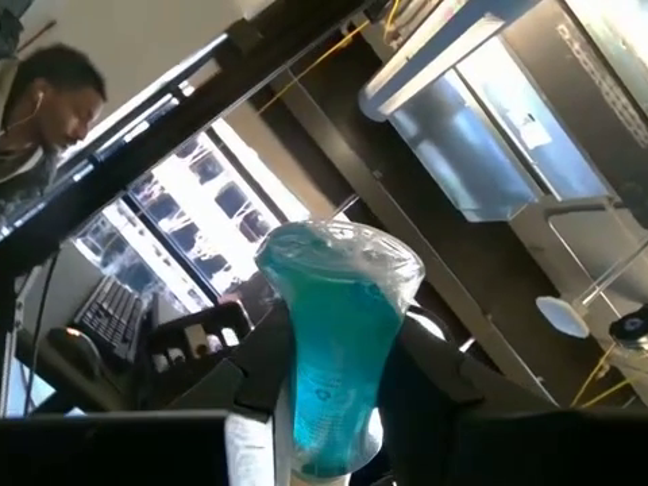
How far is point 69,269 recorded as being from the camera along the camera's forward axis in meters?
1.01

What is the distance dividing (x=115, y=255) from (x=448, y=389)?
11.002 feet

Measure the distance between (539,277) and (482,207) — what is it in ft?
2.84

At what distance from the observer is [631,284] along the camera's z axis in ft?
9.28

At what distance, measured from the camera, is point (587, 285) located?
3159 millimetres

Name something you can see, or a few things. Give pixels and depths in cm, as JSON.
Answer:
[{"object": "blue bottle", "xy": [335, 344], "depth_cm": 9.0}]

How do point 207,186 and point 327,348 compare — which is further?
point 207,186

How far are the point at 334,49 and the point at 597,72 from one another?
1.74 meters

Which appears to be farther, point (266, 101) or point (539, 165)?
point (266, 101)

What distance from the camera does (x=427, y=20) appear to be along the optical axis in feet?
5.63

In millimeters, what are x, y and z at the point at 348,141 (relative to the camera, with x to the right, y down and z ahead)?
(173, -727, 3129)

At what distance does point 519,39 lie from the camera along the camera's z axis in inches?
78.21

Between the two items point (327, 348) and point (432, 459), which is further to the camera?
point (327, 348)

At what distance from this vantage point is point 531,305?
11.339 feet

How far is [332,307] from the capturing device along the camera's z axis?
0.292ft

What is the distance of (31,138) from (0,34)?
235 millimetres

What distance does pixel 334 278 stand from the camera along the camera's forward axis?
8.9 cm

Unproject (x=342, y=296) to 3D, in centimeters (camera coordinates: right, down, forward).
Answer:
(0.4, 1.1, 8.8)
